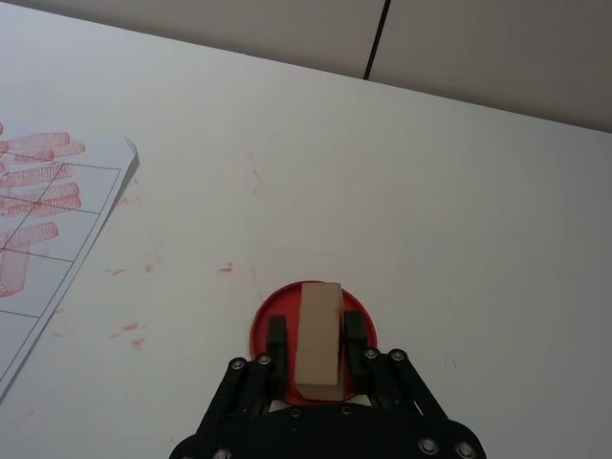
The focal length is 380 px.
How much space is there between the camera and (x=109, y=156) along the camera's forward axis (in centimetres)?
24.9

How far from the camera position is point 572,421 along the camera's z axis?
0.201 metres

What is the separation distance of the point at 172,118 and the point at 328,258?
15.3 centimetres

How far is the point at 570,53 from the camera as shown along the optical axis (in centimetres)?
28.8

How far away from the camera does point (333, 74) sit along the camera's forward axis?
0.319m

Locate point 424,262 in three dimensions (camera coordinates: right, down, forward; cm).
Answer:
(7.6, 2.1, 24.1)

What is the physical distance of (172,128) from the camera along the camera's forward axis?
0.877ft

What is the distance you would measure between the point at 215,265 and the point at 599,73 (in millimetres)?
328

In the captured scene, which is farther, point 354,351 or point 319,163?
point 319,163

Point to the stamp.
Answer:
[317, 342]

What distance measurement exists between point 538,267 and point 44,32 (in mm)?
413

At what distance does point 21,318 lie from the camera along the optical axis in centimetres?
19.3

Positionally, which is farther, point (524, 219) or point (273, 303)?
point (524, 219)

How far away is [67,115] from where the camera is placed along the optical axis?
10.28 inches

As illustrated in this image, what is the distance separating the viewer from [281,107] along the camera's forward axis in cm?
29.1

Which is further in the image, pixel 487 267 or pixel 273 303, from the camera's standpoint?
pixel 487 267

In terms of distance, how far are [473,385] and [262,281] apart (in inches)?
5.14

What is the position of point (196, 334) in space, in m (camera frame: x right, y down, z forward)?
(-0.058, 0.056, 0.201)
